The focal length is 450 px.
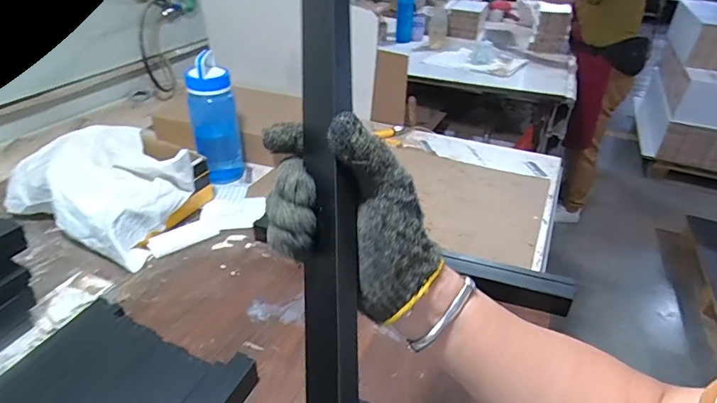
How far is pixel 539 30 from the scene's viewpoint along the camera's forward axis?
225.0 centimetres

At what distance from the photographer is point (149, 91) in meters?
1.494

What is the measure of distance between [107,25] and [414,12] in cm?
151.6

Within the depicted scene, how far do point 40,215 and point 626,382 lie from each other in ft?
3.309

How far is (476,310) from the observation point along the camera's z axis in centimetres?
29.4

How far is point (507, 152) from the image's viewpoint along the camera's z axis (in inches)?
48.95

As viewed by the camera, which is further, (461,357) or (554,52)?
(554,52)

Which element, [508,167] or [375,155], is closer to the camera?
[375,155]

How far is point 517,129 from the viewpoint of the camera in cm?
262.8

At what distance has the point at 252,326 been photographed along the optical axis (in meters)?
0.688

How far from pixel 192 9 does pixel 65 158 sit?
0.992 m

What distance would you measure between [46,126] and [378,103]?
960mm

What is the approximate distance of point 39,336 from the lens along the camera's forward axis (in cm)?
60.8

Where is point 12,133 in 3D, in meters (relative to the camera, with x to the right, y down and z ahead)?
(-0.934, -0.183, 1.206)

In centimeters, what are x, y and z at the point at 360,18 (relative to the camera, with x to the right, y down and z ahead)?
(0.7, -49.0, 119.7)

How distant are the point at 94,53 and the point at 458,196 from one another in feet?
3.664

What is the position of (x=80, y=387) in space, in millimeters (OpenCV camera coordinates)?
(-355, 237, 570)

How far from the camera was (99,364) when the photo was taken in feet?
1.939

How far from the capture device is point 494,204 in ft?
3.414

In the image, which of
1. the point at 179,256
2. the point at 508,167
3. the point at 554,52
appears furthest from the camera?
the point at 554,52

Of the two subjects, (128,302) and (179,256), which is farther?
(179,256)

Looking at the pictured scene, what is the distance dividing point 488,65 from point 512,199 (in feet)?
3.638

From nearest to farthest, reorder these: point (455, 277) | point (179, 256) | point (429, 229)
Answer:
point (455, 277) < point (179, 256) < point (429, 229)
